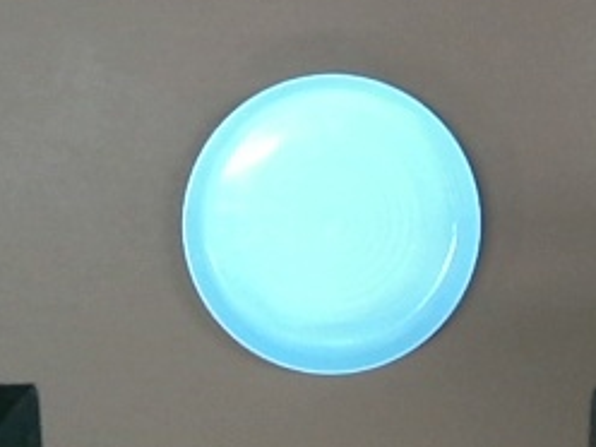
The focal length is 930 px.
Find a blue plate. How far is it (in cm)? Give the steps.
Location: (335, 219)
Opposite edges: (183, 224), (481, 224)
Size in the image = 481 - 183 = 298 px
True size ~ 18.6 cm
Distance = focal length * true size / size in the image = 930 * 18.6 / 298 = 58.0 cm
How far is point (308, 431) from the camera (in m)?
0.588
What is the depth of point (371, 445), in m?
0.588
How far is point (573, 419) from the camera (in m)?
0.592
